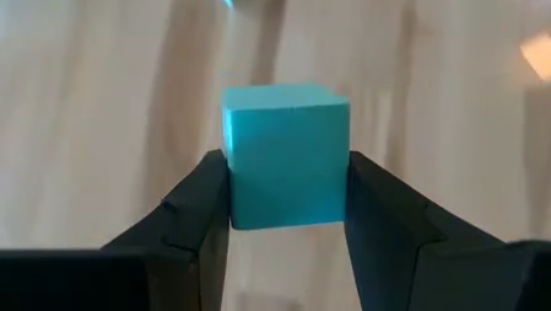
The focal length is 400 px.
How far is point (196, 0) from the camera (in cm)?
30.9
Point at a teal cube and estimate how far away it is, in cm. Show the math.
Position in the image: (286, 155)
Edges: (227, 158), (349, 154)
Size in pixels = √((349 − 227)² + (158 − 154)²) = 122 px
Physical size ≈ 3.0 cm
Distance from the camera = focal length × physical size ÷ size in pixels = 400 × 3.0 ÷ 122 = 9.8 cm
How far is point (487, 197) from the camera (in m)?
0.28
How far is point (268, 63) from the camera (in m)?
0.30
